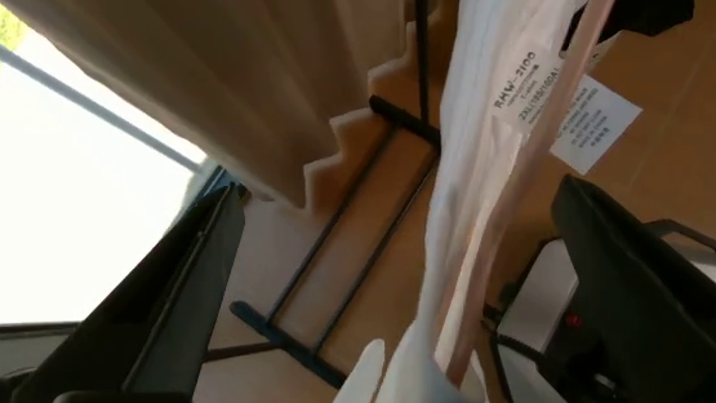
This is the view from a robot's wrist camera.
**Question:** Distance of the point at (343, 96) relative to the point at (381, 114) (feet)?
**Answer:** 0.5

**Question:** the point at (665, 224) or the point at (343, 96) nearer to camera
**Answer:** point at (665, 224)

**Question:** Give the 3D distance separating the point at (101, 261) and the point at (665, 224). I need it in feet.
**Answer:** 4.7

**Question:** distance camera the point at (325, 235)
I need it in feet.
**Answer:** 4.1

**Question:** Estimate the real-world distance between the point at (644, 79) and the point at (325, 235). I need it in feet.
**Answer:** 3.5

